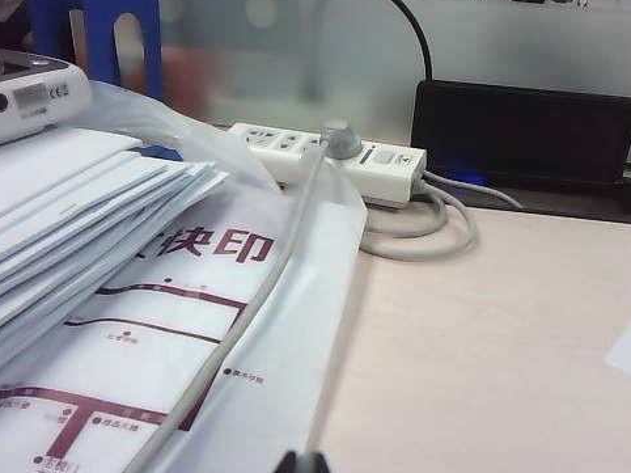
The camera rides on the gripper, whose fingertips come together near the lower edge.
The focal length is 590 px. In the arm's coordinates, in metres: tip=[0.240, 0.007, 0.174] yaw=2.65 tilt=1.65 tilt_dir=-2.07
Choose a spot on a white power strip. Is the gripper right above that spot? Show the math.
White power strip: pixel (386, 176)
Going straight down, the gripper lands: below the picture
Gap right in the picture ≈ 0.034 m
Gap up in the picture ≈ 0.414 m
Picture right, in the arm's axes = (cos(yaw), sin(yaw)) = (cos(2.65), sin(2.65)) = (-0.882, 0.472)
Picture up, in the arm's axes = (-sin(yaw), cos(yaw)) = (-0.472, -0.882)
Move = gap right · picture right + gap up · picture up = 0.034 · (-0.882, 0.472) + 0.414 · (-0.472, -0.882) = (-0.225, -0.349) m
Target = tip + move = (0.240, 0.007) + (-0.225, -0.349) = (0.015, -0.342) m
Length of the move = √((-0.225)² + (-0.349)²) = 0.415 m
Lined up (within 0.02 m)? 0.415 ≥ 0.02, so no
